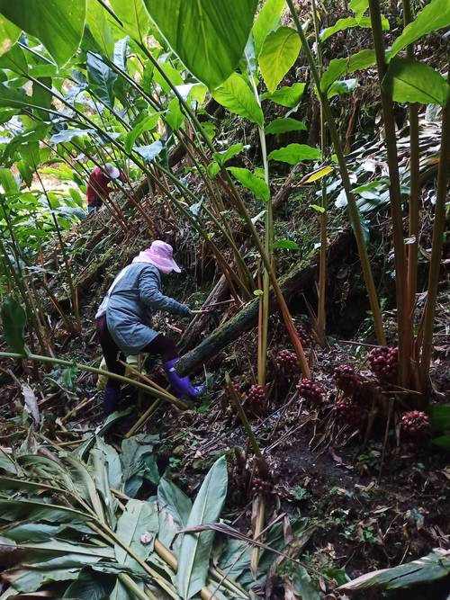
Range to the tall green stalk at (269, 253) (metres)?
Roughly 3.705 metres.
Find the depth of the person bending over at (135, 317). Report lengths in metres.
Roughly 4.451 metres.
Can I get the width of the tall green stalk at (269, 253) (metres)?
Roughly 0.039 metres.
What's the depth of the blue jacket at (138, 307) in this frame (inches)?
Roughly 179.3 inches.
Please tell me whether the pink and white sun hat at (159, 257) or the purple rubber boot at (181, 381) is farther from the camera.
The pink and white sun hat.
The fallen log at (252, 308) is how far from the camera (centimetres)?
Roughly 376.9 centimetres.
